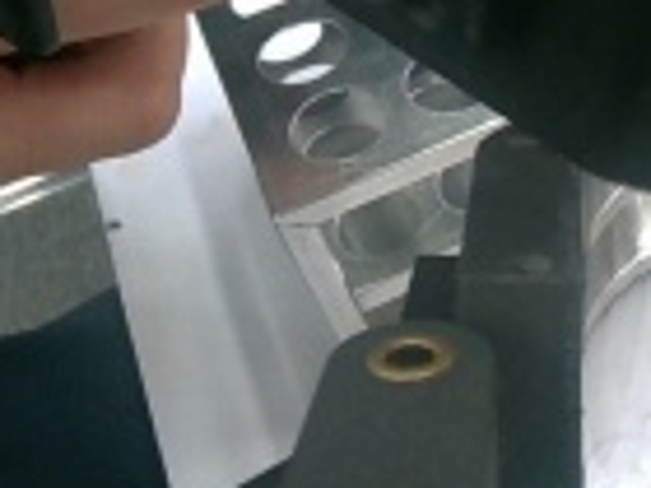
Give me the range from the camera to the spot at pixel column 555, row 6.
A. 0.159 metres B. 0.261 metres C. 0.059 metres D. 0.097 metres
C
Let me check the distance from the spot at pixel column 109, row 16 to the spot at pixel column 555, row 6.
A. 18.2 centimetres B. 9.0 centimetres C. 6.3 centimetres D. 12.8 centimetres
B
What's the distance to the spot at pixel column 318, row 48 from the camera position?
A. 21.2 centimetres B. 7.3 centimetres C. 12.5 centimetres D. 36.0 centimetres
A
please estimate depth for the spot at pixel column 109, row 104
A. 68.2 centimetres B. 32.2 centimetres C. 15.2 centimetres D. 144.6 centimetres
C
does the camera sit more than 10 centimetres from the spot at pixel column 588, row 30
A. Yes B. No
B
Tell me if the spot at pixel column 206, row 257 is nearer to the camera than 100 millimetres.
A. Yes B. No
B
